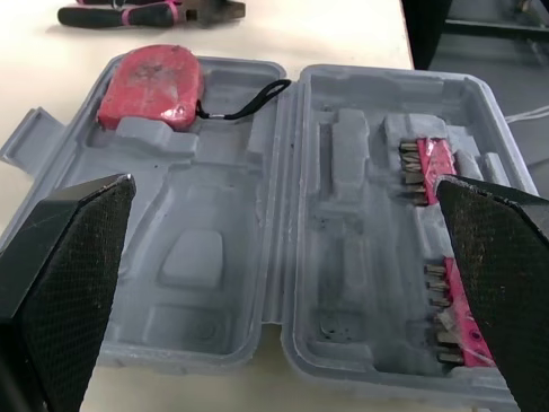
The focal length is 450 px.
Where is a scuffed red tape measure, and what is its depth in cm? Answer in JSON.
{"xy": [148, 88], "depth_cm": 27.5}
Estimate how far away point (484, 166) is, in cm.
24.2
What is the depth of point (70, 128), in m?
0.254
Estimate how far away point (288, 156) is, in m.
0.240
